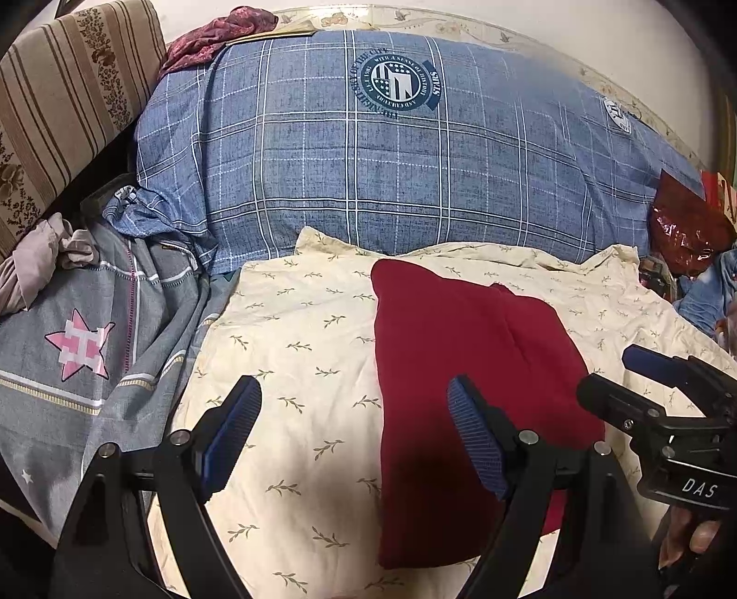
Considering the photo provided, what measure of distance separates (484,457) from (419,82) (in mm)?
523

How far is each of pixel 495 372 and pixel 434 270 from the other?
0.777 ft

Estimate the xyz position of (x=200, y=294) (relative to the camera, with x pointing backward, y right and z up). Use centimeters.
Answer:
(-38.7, -25.9, 0.9)

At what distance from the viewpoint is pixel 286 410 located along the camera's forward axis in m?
0.222

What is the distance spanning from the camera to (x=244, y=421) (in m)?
0.088

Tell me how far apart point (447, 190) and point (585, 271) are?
13.17 inches

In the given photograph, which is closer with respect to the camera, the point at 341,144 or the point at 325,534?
the point at 325,534

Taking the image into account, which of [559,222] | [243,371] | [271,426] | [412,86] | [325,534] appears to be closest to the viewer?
[325,534]

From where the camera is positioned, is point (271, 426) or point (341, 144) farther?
point (341, 144)

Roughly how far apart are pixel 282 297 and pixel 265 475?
23.7 centimetres

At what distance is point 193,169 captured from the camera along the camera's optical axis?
0.380 metres

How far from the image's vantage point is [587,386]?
10.8 cm

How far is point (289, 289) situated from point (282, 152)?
0.229 meters

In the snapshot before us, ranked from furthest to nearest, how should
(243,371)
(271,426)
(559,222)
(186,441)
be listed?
(559,222) > (243,371) > (271,426) > (186,441)

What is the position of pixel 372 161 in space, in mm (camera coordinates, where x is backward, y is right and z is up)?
(-419, 9, 220)

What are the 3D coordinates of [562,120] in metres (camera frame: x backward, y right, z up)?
(-0.387, 0.390, 0.355)

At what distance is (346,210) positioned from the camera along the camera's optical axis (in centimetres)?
43.7

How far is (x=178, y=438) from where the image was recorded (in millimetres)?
64

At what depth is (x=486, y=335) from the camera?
0.743 feet

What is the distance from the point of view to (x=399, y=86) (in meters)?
0.384

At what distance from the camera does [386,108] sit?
396mm

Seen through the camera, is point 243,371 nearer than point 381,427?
No

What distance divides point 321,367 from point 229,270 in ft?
0.958
